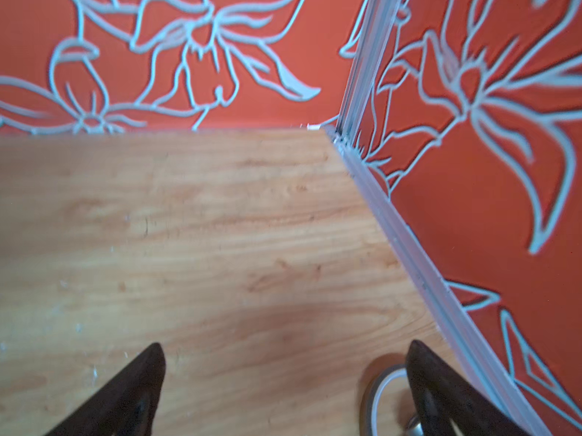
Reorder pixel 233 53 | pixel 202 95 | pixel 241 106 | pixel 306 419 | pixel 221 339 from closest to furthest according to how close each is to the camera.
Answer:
pixel 306 419 < pixel 221 339 < pixel 233 53 < pixel 202 95 < pixel 241 106

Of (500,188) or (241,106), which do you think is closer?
(500,188)

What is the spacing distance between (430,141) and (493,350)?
9.63 inches

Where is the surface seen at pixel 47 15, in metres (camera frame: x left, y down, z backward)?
(0.318, -0.247, -0.314)

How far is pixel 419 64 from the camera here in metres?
0.339

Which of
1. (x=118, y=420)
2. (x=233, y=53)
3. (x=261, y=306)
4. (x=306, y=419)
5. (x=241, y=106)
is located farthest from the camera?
(x=241, y=106)

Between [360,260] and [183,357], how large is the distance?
201 millimetres

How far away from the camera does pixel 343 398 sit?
0.204 meters

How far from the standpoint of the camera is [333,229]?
32.1 cm

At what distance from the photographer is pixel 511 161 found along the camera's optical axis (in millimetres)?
251

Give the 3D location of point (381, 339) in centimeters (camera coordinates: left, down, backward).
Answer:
(-8.6, 10.7, -23.9)

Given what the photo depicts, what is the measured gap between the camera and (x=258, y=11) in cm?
37.4

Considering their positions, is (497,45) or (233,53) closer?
(497,45)

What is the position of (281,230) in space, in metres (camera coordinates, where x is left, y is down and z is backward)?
(0.013, 0.015, -0.308)

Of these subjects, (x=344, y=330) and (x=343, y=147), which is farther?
(x=343, y=147)

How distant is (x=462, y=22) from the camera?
27.4 centimetres

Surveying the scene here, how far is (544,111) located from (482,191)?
83 mm

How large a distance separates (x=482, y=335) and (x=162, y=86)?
1.835 feet

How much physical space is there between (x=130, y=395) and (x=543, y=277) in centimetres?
32.6

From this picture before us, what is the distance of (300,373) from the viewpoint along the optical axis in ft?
0.695

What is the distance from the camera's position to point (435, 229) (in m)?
0.341

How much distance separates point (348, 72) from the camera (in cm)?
47.7

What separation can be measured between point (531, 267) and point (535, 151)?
10.3 centimetres
